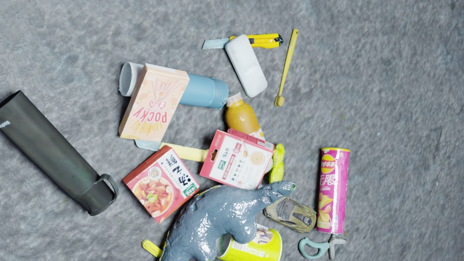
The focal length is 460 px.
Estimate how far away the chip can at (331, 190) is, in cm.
115.9
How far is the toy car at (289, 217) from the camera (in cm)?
112.3
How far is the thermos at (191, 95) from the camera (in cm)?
91.0
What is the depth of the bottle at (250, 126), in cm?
100.9
